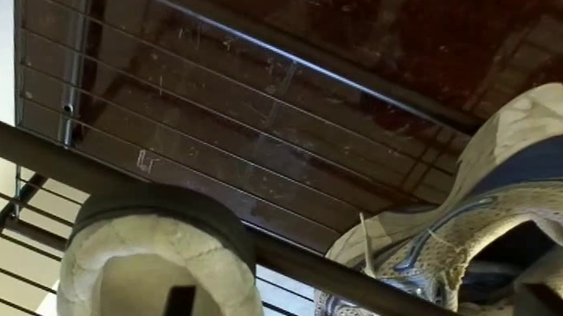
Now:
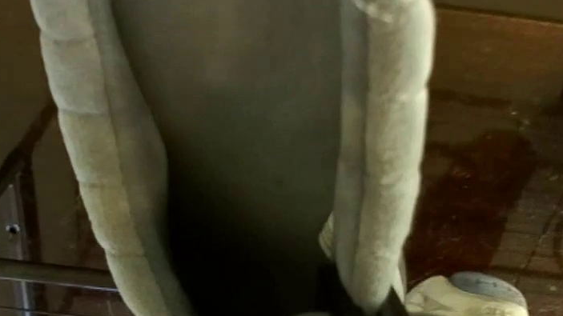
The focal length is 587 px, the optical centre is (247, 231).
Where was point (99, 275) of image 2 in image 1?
out of view
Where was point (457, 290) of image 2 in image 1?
out of view
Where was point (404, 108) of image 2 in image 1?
moved
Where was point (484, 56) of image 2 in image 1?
out of view
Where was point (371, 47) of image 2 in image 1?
moved
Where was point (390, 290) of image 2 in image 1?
on the gripper
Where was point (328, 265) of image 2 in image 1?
on the gripper
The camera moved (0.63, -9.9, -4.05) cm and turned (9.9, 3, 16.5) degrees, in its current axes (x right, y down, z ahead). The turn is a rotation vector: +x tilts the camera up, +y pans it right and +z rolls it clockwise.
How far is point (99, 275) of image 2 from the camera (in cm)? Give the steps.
Match in image 1: out of view, so can't triangulate
Depth ≈ 41.5 cm
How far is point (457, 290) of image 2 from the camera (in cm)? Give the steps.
Match in image 1: out of view, so can't triangulate
Depth ≈ 37.7 cm
